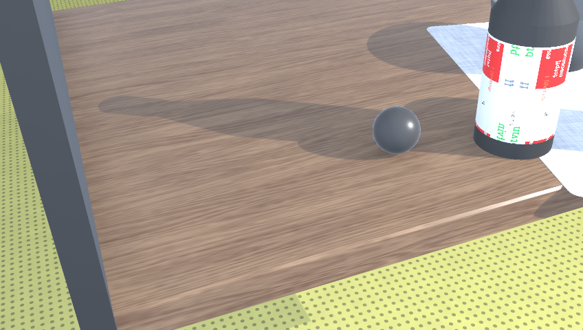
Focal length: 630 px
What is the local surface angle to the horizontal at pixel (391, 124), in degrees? 50
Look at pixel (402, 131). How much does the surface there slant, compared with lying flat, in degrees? 65
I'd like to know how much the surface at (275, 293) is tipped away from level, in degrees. 90
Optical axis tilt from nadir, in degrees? 58
